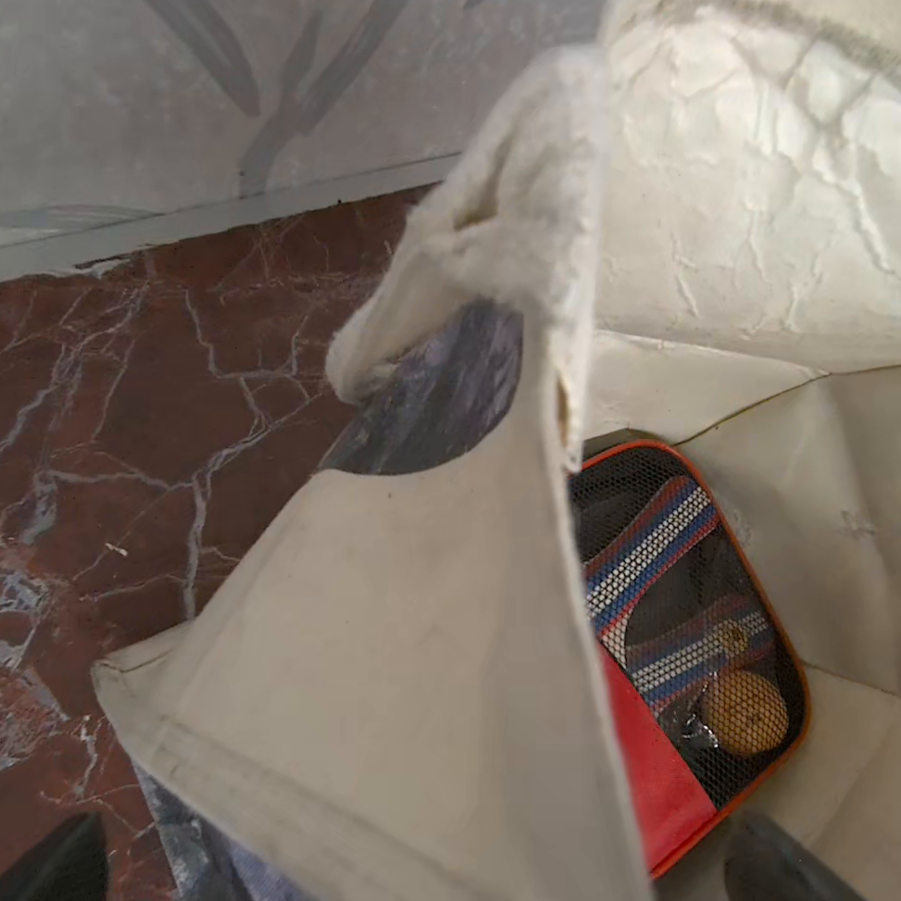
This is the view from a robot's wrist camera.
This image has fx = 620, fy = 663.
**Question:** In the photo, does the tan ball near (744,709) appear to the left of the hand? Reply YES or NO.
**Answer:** NO

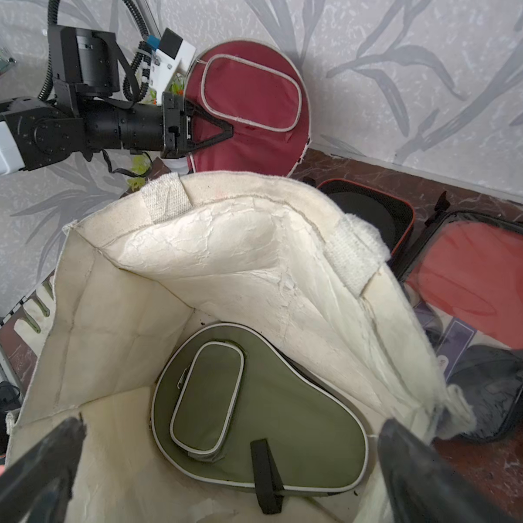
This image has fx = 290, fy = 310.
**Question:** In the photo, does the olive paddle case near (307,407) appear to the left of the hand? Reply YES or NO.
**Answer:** NO

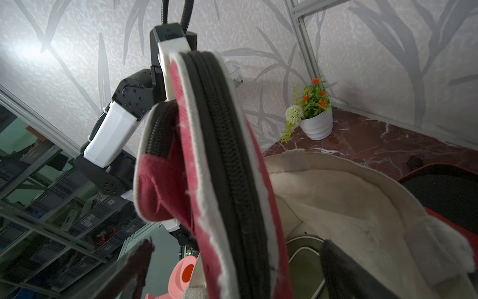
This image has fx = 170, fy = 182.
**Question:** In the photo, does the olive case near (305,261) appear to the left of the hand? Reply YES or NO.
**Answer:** NO

